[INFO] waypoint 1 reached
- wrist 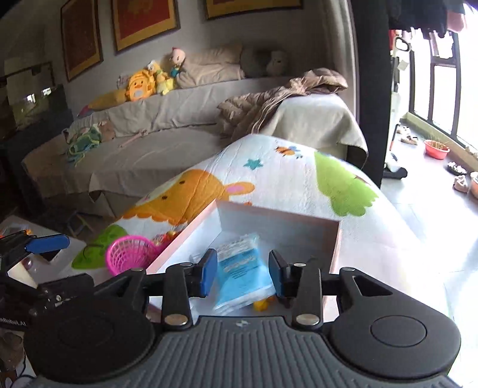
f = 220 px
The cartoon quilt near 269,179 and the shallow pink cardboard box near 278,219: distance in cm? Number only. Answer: 19.7
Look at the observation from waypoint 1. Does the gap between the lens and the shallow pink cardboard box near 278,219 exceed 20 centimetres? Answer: yes
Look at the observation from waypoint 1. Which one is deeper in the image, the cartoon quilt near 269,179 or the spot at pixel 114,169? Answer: spot at pixel 114,169
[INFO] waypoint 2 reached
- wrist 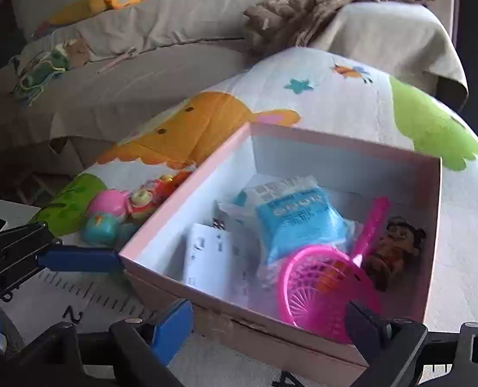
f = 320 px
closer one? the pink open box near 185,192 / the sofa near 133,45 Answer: pink open box
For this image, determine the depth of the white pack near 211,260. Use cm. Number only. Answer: 23.9
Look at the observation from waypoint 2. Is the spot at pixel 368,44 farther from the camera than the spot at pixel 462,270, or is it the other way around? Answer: spot at pixel 368,44
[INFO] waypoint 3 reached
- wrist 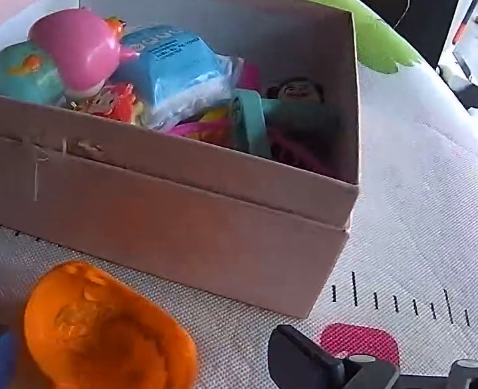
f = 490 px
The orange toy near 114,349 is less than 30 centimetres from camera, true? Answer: yes
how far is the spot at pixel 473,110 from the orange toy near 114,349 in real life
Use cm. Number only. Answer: 183.3
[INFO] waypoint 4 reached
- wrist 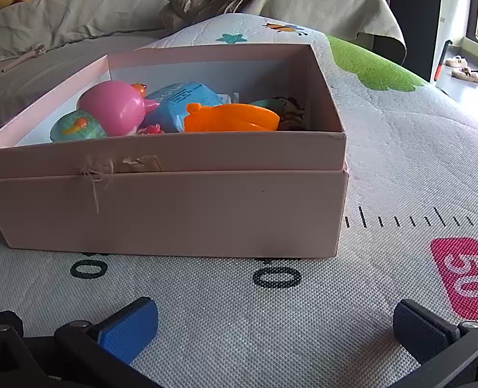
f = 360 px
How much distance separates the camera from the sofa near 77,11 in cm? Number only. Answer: 131.8
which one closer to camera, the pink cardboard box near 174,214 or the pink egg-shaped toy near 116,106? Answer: pink cardboard box
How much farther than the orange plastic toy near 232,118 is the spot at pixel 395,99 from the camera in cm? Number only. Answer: 18.1
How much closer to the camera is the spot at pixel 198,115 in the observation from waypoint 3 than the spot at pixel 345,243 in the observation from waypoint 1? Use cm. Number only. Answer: 7.6
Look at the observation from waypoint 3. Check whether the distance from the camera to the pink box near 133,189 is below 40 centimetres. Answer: yes
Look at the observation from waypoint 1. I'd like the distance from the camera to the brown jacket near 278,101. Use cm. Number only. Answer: 74.8
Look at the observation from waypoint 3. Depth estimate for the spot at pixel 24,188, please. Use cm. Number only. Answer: 18.2
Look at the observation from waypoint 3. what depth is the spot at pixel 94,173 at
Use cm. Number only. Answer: 17.0
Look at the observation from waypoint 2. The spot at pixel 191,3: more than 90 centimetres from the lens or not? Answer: yes
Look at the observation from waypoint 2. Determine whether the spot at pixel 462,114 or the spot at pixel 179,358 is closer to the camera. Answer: spot at pixel 179,358
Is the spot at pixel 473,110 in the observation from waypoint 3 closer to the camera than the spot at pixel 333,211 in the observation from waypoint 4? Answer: no
